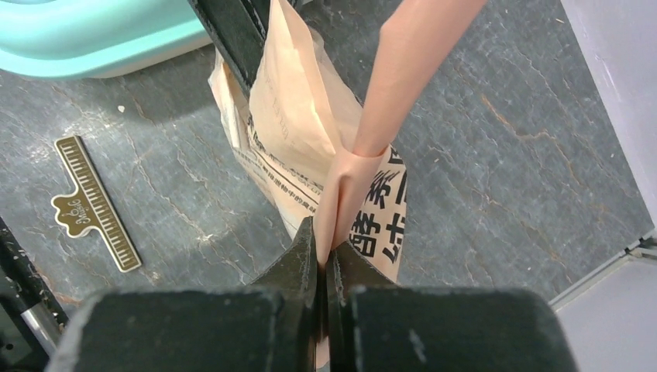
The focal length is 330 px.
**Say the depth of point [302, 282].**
about 8.0 centimetres

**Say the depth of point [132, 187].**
about 35.2 centimetres

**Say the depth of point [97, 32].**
about 24.4 centimetres

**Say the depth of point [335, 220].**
about 9.5 centimetres

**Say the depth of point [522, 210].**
about 44.0 centimetres

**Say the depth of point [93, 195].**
about 33.7 centimetres

